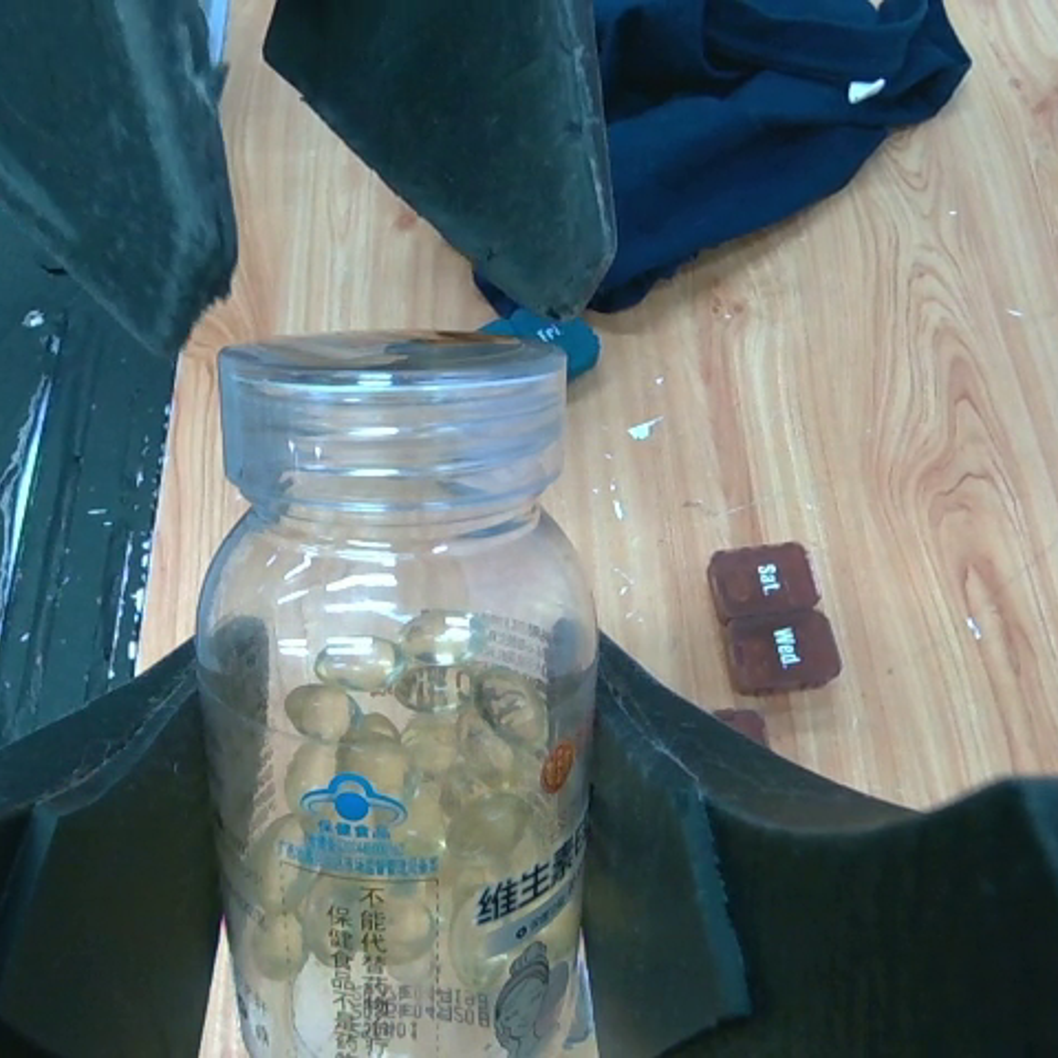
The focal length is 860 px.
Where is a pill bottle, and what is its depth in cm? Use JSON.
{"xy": [400, 638], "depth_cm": 8.5}
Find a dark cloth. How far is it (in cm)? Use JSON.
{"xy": [739, 131], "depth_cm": 39.5}
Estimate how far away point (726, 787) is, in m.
0.07
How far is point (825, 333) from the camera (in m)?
0.41
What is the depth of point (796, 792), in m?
0.07
